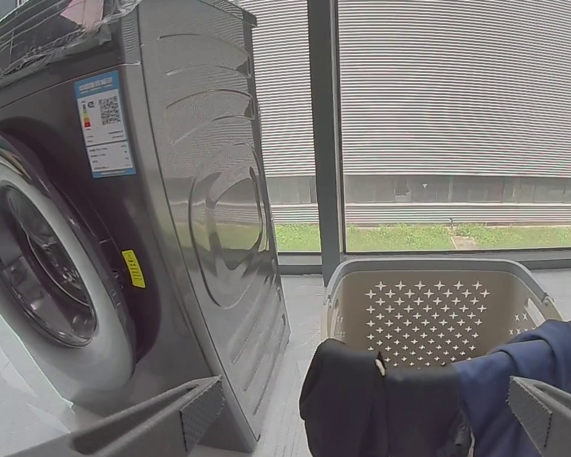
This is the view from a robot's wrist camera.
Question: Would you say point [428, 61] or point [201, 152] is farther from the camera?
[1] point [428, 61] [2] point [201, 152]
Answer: 1

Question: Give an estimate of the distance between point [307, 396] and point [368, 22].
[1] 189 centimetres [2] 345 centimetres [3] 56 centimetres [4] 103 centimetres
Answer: 4

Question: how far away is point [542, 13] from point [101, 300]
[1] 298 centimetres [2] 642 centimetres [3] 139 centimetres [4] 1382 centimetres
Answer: 3

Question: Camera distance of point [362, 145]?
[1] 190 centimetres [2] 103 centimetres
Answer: 2

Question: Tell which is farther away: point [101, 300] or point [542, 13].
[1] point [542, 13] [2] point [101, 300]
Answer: 1

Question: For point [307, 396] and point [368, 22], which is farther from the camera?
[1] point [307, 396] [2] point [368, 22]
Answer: 2

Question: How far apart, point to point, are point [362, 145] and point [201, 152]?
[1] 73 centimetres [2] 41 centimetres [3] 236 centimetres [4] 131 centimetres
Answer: 1

